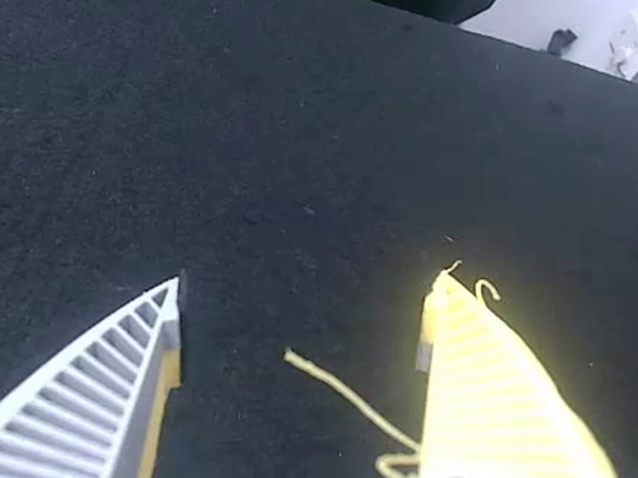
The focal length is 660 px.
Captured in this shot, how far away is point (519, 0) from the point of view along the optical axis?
1980 mm

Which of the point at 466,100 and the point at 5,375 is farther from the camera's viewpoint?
the point at 466,100

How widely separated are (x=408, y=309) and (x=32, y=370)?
0.150m

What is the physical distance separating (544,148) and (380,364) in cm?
20.5

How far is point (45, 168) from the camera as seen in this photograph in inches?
11.13

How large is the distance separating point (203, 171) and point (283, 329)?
9.3 cm

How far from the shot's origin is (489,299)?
0.305 meters

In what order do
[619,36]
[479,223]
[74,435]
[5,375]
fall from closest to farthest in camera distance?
[74,435], [5,375], [479,223], [619,36]

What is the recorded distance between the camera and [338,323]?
10.56 inches

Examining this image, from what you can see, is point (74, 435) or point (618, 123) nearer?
point (74, 435)

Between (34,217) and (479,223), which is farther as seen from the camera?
(479,223)

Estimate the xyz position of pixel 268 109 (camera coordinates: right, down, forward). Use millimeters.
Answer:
(-27, -71, 355)

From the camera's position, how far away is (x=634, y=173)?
41.2 centimetres

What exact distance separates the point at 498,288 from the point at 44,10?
0.288 m

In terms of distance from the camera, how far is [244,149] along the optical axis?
12.86 inches

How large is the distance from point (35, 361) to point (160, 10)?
24.9 cm

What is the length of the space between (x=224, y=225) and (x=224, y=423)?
9.4cm

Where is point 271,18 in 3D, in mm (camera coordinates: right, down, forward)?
(-30, -144, 421)

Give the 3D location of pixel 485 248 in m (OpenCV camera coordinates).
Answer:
(0.079, 0.004, 0.327)

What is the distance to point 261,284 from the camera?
10.67 inches

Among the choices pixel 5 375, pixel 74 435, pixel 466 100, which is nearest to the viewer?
pixel 74 435

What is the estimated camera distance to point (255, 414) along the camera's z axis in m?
0.228

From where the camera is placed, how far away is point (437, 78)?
0.425 metres
